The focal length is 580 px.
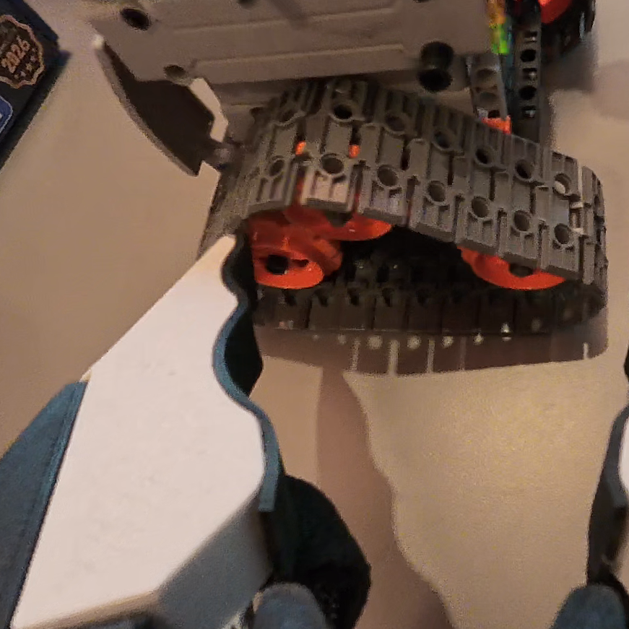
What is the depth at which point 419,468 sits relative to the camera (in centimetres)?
17.9

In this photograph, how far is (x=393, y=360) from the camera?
195mm

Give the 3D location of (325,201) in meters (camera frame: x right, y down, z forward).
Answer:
(0.004, -0.025, 0.129)

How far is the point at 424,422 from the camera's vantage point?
183mm

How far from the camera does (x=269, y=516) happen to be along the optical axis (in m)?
0.07

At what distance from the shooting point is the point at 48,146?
0.30 metres

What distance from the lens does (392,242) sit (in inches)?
7.64

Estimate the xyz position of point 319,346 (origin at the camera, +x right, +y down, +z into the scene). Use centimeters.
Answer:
(0.5, 1.1, 20.7)

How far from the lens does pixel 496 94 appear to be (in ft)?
0.46

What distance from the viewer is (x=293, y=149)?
0.14 m

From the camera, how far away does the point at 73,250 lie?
269mm
